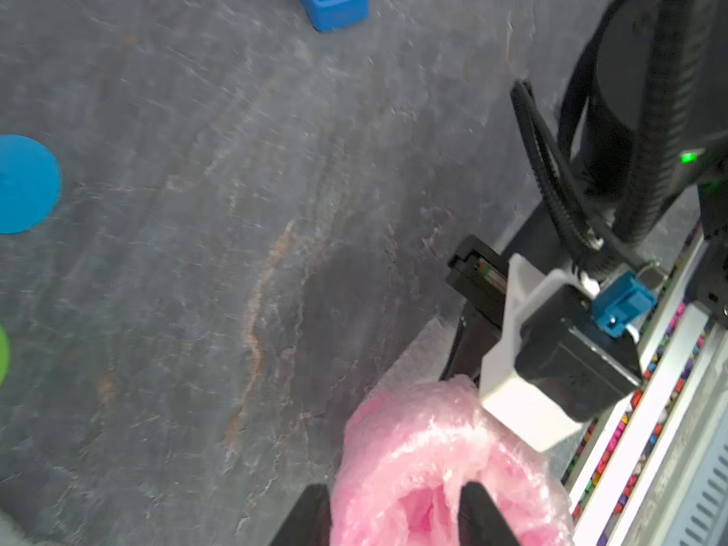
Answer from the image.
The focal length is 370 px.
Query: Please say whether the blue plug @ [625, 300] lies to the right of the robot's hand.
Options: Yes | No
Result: Yes
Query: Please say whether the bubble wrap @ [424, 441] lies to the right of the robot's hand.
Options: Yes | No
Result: Yes
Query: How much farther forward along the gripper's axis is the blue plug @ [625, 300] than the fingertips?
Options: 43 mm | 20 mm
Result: 43 mm
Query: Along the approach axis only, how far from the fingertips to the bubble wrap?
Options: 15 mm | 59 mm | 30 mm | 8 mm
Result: 30 mm
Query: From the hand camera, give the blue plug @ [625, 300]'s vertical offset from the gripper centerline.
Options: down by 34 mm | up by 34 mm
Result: up by 34 mm
